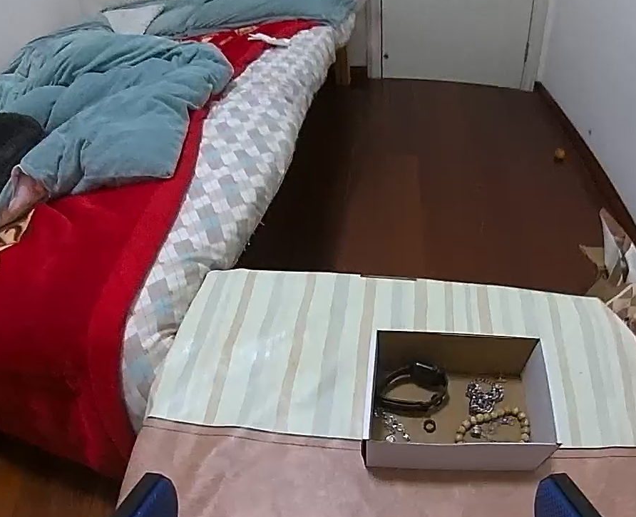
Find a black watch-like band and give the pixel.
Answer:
[415,387]

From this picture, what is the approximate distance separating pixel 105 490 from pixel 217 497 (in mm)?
616

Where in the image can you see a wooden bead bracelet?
(493, 426)

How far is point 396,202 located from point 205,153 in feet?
2.570

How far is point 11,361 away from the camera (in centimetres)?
51.2

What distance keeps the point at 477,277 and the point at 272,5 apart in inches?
53.91

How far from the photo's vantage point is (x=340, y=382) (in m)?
0.460

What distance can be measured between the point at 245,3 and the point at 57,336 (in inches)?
67.14

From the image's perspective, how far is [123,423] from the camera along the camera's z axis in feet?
1.658

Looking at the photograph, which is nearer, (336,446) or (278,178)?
(336,446)

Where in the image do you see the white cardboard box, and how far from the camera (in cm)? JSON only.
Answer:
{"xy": [461, 455], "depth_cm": 34.1}

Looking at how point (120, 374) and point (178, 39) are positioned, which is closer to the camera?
point (120, 374)

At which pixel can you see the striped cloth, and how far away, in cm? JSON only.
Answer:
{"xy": [279, 357], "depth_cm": 49.0}

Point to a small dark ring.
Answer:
(429, 426)

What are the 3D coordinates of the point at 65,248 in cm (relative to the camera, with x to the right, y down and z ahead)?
(-39.0, -3.3, 59.8)

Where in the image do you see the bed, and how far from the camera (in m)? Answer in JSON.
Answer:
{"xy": [51, 293], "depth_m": 0.528}

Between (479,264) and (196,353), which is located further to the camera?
(479,264)

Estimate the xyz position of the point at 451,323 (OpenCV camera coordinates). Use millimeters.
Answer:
(161, 75, 505)

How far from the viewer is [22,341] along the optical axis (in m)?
0.504

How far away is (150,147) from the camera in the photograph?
2.373 feet

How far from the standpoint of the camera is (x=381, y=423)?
0.417 metres

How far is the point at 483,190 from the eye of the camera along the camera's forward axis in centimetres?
145.8

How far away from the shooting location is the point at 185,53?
977mm
